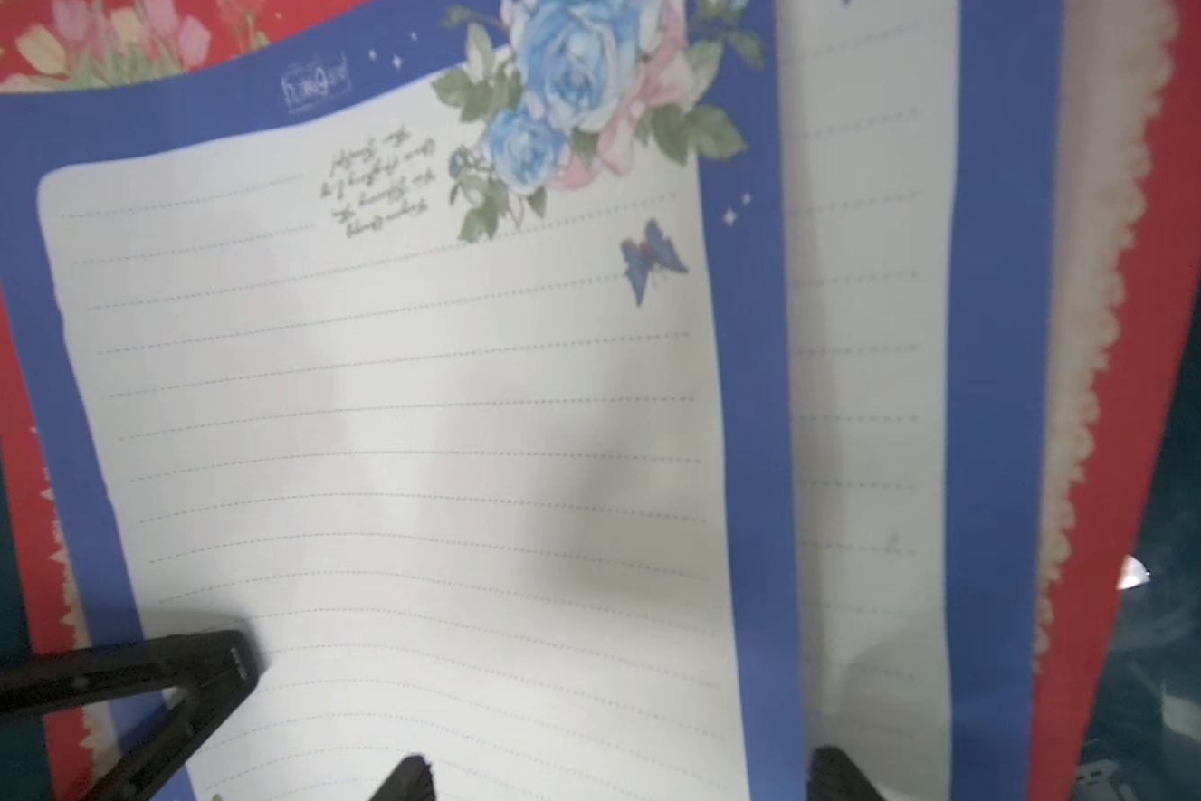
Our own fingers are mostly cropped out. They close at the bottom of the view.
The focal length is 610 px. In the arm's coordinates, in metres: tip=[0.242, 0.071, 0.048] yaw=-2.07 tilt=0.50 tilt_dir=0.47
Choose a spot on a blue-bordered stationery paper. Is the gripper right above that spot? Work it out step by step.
Blue-bordered stationery paper: at (409, 472)
Going straight down, the gripper lands at: (675, 688)
Error right in the image ≈ -0.053 m
Error up in the image ≈ 0.038 m
Image right, in the arm's axes = (cos(yaw), sin(yaw)) = (cos(-2.07), sin(-2.07)) = (-0.479, -0.878)
Image up, in the arm's axes = (-sin(yaw), cos(yaw)) = (0.878, -0.479)
Move = error right × image right + error up × image up = -0.053 × (-0.479, -0.878) + 0.038 × (0.878, -0.479) = (0.059, 0.028) m
New position = tip + move = (0.242, 0.071) + (0.059, 0.028) = (0.301, 0.099) m
Distance to move = √(0.059² + 0.028²) = 0.065 m
Lined up (within 0.02 m)? 0.065 ≥ 0.02, so no
